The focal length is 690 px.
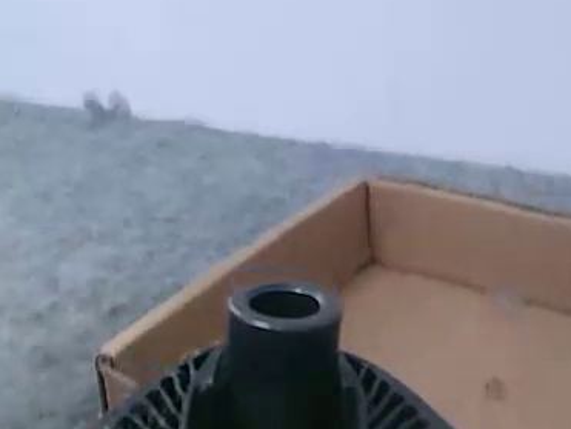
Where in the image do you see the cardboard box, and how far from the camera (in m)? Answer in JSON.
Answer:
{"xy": [539, 257], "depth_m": 0.265}

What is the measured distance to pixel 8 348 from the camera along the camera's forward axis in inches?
10.48

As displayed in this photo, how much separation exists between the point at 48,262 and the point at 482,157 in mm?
256

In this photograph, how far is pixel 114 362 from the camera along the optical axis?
0.673 feet

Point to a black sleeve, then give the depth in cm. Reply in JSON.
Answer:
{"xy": [279, 415], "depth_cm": 10.9}

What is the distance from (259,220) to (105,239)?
0.076 meters

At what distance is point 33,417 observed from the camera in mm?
233

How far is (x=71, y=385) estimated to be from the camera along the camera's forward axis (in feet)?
0.810

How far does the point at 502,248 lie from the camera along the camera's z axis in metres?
0.273

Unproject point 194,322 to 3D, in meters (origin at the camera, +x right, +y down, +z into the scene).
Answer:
(-0.030, 0.035, 0.229)

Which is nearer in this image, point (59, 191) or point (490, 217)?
point (490, 217)

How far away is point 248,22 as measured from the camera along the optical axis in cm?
45.0

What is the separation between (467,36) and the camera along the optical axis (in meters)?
0.398

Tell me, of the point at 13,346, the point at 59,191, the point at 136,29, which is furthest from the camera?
the point at 136,29

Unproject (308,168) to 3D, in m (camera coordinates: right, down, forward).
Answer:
(0.014, -0.028, 0.420)

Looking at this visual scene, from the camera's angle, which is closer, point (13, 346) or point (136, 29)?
point (13, 346)

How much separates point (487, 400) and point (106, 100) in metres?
0.381

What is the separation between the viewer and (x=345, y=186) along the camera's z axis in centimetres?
28.9

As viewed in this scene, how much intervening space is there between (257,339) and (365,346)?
158 millimetres
